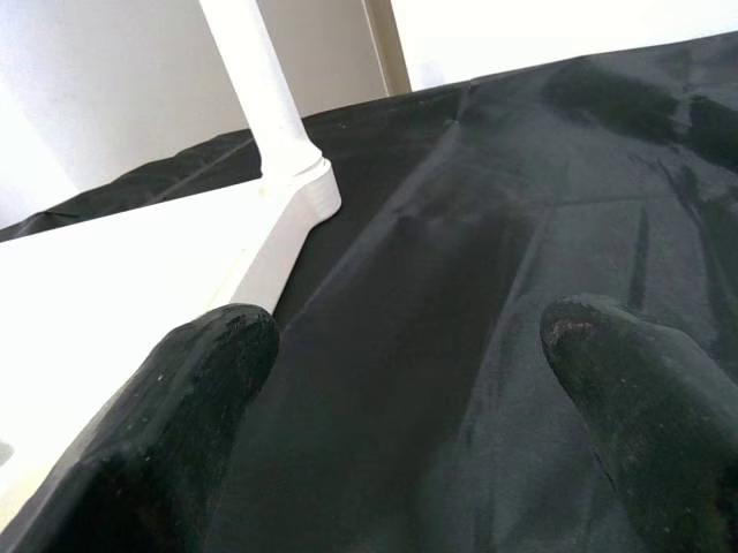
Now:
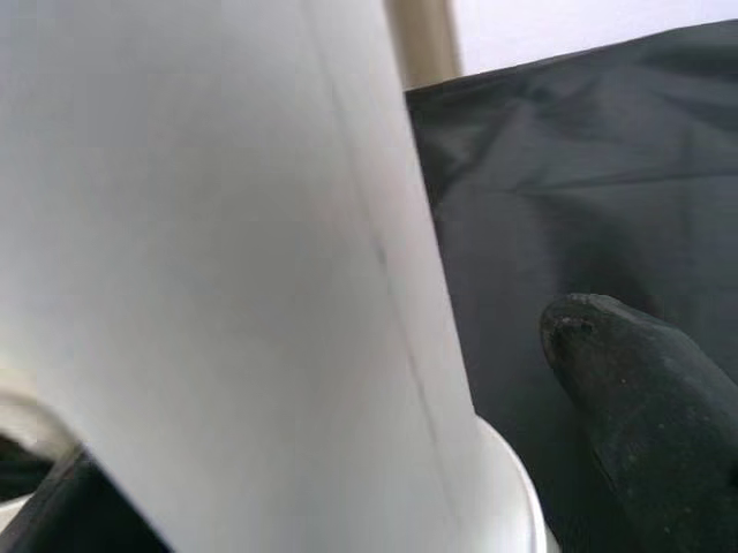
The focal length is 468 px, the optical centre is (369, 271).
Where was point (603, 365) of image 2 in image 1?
on the gripper
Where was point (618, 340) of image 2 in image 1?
on the gripper
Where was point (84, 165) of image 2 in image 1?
out of view
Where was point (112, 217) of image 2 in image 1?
out of view
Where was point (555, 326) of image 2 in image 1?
on the gripper
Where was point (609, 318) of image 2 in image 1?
on the gripper
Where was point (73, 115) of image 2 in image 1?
out of view
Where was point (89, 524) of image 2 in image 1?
on the gripper
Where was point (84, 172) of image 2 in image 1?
out of view
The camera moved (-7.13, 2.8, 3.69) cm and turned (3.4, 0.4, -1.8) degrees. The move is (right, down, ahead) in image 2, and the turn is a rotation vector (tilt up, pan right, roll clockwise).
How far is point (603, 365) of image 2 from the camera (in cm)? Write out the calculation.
Same point in image 1: it moves with the camera, so can't triangulate
Depth ≈ 7.4 cm
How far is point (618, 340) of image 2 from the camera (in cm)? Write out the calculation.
Same point in image 1: it moves with the camera, so can't triangulate
Depth ≈ 7.3 cm
